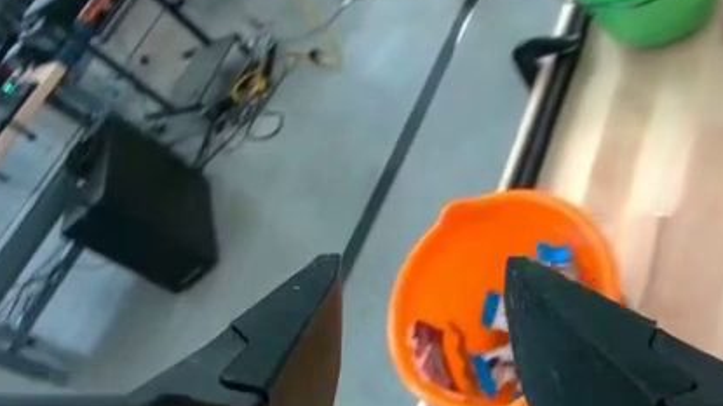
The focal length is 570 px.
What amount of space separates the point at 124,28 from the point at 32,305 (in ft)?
7.57

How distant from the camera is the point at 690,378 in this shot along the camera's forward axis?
6.2 centimetres

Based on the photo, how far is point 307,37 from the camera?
3.00 m

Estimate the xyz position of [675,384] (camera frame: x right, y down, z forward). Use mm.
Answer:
(34, 20, 61)

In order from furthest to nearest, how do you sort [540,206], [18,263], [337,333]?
[18,263]
[540,206]
[337,333]

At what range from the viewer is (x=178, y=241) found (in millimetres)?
2265

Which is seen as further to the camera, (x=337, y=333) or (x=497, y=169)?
(x=497, y=169)

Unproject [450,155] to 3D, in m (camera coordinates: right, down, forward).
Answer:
(0.300, -0.160, 1.901)

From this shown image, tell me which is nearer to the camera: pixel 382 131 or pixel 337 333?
pixel 337 333

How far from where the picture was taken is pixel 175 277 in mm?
2369

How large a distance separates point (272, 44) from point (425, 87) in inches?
51.19

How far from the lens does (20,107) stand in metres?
2.25

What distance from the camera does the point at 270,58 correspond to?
3119 millimetres

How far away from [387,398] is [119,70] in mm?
2377

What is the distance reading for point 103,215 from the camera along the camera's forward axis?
81.30 inches

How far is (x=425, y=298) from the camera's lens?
17.95 inches

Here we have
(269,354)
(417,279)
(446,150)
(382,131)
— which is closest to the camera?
(269,354)

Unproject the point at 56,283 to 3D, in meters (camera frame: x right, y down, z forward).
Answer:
(-1.456, 0.381, 2.729)

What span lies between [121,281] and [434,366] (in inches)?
107.12

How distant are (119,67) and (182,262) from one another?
133.7 centimetres

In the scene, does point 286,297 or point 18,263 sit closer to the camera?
point 286,297

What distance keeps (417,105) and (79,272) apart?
2.14 metres

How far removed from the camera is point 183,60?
3.58 meters
